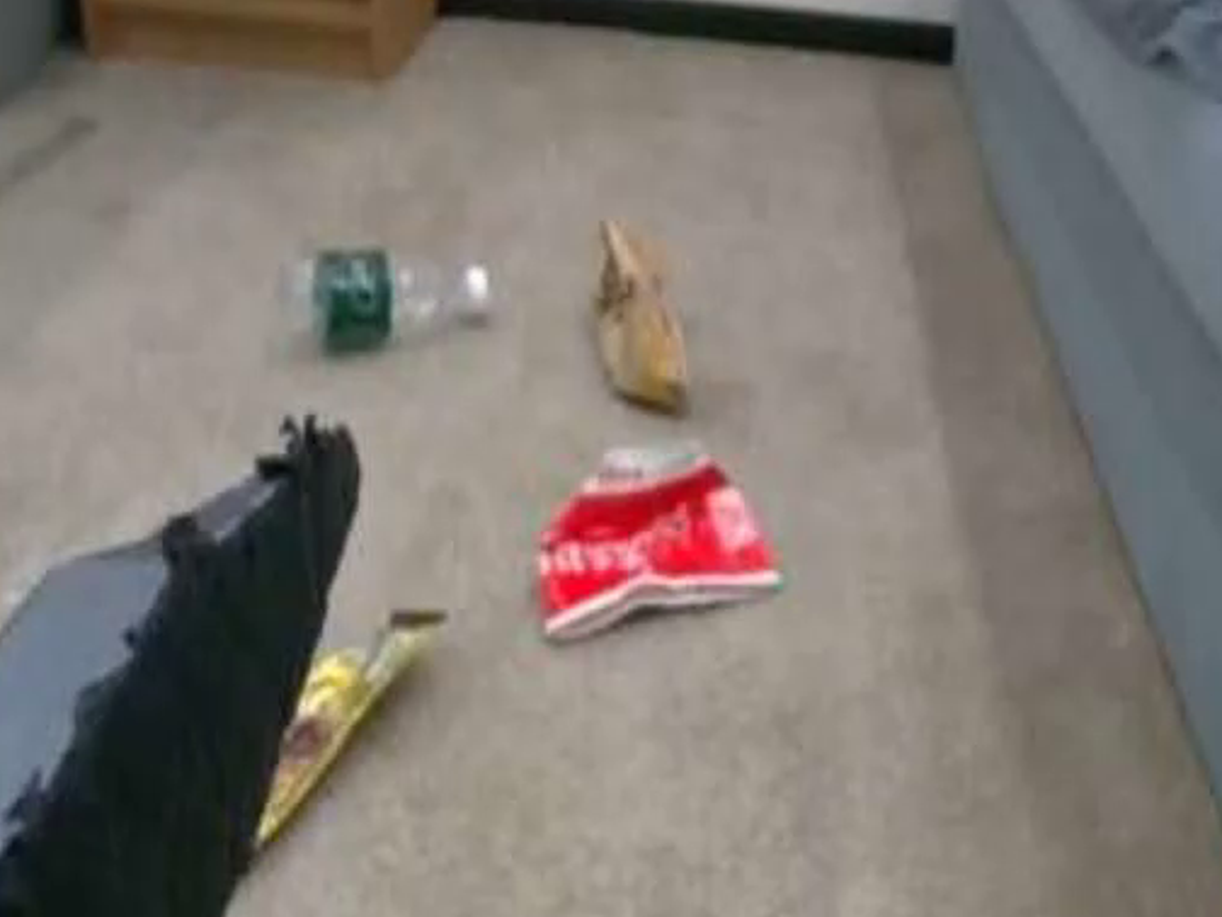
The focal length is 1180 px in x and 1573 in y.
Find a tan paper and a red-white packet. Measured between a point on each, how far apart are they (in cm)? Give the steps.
Tan paper: pixel (643, 348), depth ≈ 99.8 cm
Red-white packet: pixel (660, 530), depth ≈ 82.7 cm
Offset across the image ≈ 11.3 cm
Depth offset = 99.8 - 82.7 = 17.1 cm
Straight-line distance = sqrt(offset across the image^2 + depth offset^2) = sqrt(11.3^2 + 17.1^2) = 20.5 cm
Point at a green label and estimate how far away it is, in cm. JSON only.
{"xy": [352, 275], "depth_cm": 100.7}
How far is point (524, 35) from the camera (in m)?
1.80
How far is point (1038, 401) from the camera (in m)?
1.08
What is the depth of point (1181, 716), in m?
0.77
